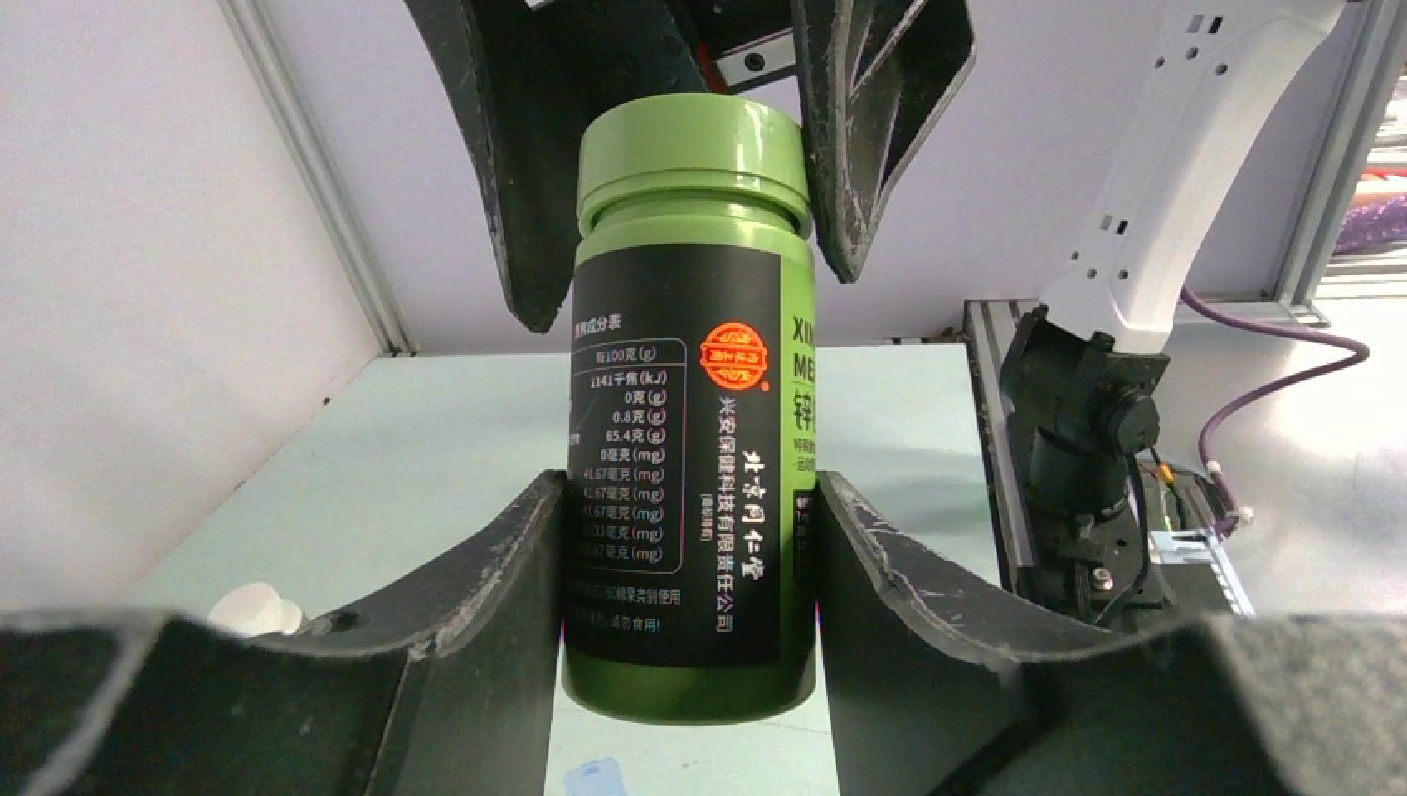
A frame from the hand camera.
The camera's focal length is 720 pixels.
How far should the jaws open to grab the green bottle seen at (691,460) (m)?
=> 0.045
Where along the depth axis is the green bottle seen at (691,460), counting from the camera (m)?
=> 0.122
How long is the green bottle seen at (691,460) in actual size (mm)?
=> 111
